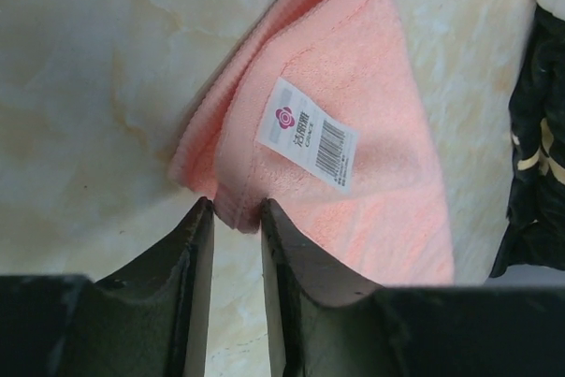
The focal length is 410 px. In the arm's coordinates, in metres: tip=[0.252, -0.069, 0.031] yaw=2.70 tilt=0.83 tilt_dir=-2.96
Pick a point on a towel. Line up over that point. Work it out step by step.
Towel: pixel (325, 44)
Where the gripper would land: (210, 191)
Offset right in the picture: about 0.056 m
Offset up in the picture: about 0.052 m
Picture right, in the arm's axes = (cos(yaw), sin(yaw)) = (cos(2.70), sin(2.70)) = (-0.904, 0.427)
Picture up, in the arm's axes = (-sin(yaw), cos(yaw)) = (-0.427, -0.904)
Move = offset right * picture right + offset up * picture up = 0.056 * (-0.904, 0.427) + 0.052 * (-0.427, -0.904) = (-0.073, -0.023) m
Goal = tip + move = (0.252, -0.069) + (-0.073, -0.023) = (0.179, -0.092) m
Length of the move = sqrt((-0.073)^2 + (-0.023)^2) = 0.077 m
Lined up to begin with (within 0.02 m)? 0.077 >= 0.02, so no
